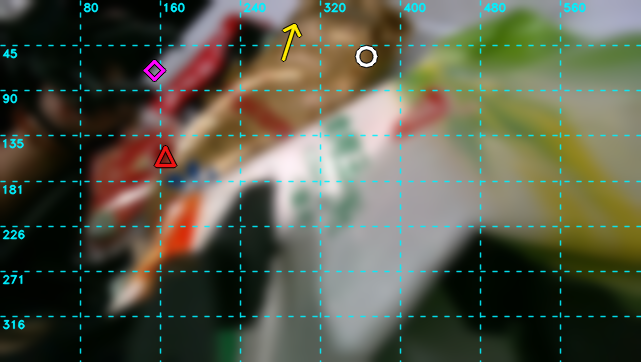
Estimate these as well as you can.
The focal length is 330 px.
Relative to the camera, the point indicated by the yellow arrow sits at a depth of 18 cm.
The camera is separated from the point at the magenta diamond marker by 50 cm.
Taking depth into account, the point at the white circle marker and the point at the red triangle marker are 15 cm apart.
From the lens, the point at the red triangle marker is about 22 cm away.
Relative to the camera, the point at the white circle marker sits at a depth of 16 cm.
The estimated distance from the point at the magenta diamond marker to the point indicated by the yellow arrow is 40 cm.
